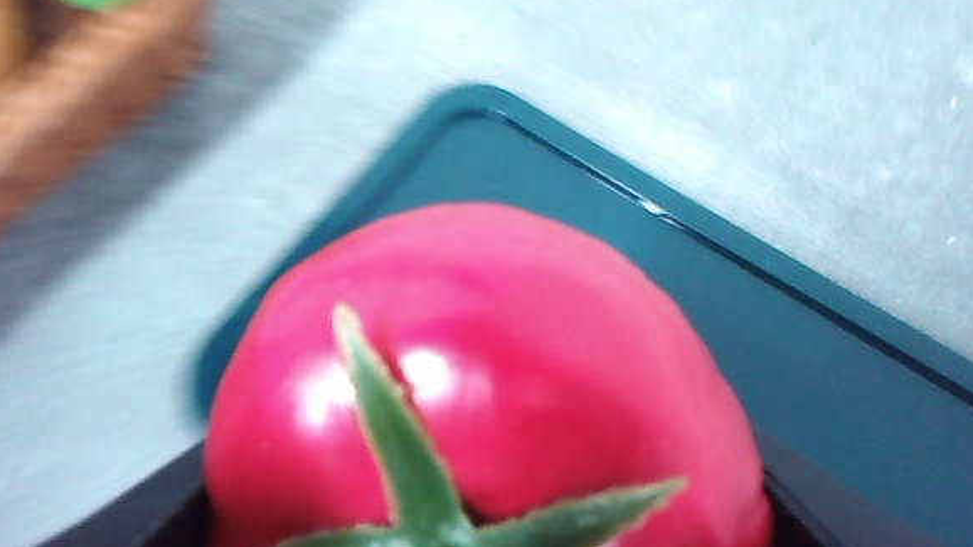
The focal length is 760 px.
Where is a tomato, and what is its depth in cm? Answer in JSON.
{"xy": [559, 381], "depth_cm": 7.2}
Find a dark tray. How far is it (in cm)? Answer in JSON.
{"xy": [881, 428], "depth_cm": 23.9}
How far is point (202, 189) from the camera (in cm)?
28.7
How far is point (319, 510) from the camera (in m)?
0.07
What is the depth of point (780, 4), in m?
0.32
